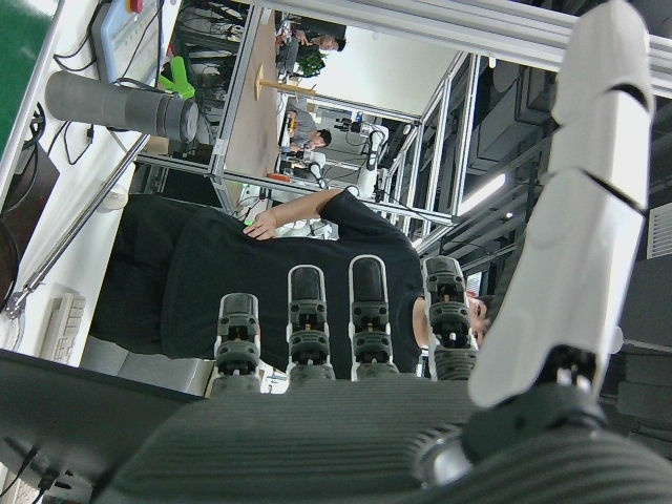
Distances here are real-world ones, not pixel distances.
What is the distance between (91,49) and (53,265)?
40.5cm

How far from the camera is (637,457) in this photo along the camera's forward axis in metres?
0.082

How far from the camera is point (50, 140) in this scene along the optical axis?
809 millimetres

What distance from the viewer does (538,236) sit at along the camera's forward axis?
10.7 centimetres

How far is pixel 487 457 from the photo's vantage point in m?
0.095

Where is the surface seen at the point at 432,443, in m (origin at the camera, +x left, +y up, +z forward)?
(-0.019, -0.039, 0.100)

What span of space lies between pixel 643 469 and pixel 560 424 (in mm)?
14

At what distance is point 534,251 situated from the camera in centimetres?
10.6

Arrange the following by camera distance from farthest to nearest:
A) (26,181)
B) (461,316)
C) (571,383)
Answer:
(26,181)
(461,316)
(571,383)

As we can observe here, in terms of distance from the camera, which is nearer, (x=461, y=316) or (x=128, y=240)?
(x=461, y=316)

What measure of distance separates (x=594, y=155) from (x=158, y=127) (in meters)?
0.793

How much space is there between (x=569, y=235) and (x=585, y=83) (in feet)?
0.125

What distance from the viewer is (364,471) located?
0.094m

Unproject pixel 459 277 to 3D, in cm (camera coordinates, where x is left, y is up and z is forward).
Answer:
(-5.6, -1.0, 22.3)

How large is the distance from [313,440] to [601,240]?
0.070m

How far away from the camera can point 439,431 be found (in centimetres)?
10.6

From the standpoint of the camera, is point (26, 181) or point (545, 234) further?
point (26, 181)

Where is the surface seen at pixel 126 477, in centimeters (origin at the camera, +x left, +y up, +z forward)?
(4.4, -4.6, 10.1)

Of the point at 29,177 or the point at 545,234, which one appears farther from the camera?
the point at 29,177

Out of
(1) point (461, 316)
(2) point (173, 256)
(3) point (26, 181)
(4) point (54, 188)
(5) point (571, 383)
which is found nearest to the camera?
(5) point (571, 383)

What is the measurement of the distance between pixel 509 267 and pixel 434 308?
10.1 centimetres

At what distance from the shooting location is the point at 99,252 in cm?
115.1

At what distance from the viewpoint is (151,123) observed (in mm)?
789
